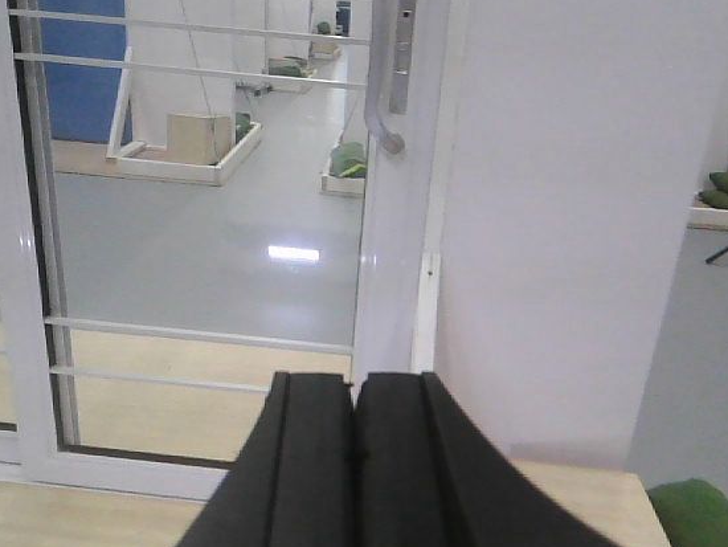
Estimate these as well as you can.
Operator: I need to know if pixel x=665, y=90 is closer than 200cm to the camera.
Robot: Yep
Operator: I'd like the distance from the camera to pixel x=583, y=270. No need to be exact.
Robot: Approximately 117cm
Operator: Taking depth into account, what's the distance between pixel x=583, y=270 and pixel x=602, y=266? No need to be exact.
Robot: Approximately 3cm
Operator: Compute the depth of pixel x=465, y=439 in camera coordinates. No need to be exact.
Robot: Approximately 9cm
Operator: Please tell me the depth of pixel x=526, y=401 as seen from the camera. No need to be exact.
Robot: Approximately 129cm
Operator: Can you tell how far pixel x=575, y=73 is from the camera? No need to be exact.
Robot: Approximately 105cm
